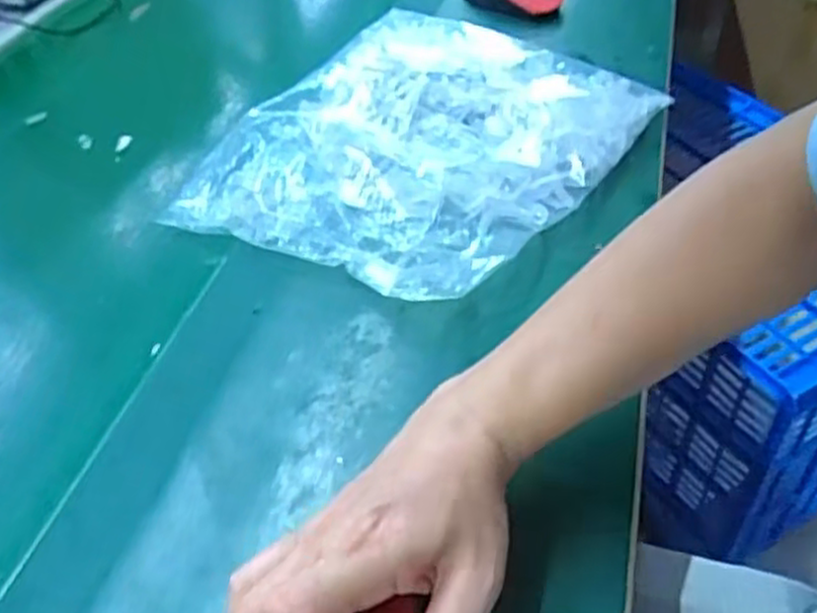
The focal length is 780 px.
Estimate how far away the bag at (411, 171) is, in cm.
63.5
